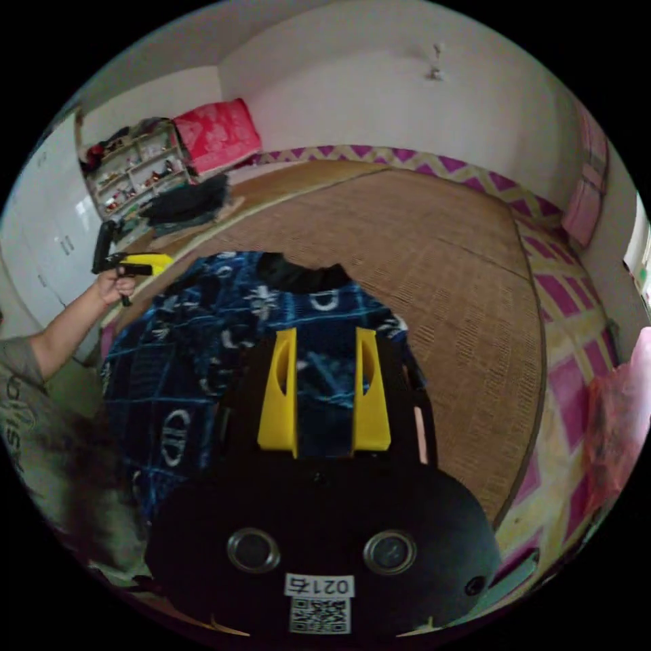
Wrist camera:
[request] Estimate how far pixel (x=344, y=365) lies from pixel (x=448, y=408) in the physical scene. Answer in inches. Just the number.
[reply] 7.0
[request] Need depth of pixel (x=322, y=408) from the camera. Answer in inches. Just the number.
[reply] 10.0
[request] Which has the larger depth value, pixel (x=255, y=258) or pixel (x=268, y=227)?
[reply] pixel (x=268, y=227)
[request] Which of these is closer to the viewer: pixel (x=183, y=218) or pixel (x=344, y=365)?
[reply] pixel (x=344, y=365)
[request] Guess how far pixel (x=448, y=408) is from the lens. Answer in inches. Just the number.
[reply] 9.6
